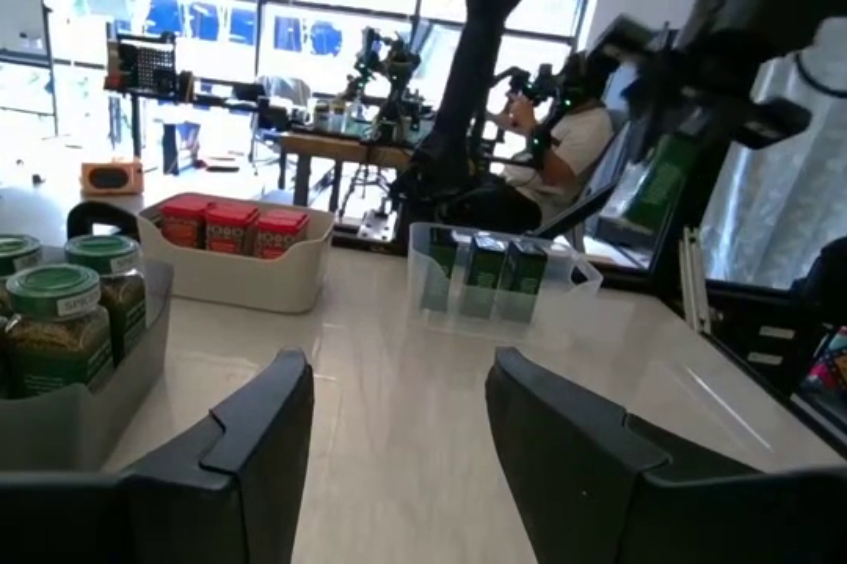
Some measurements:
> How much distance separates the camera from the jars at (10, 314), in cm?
Around 29.3 cm.
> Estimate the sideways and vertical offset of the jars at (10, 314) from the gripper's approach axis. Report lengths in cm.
Shift 20.9 cm left and 5.9 cm down.
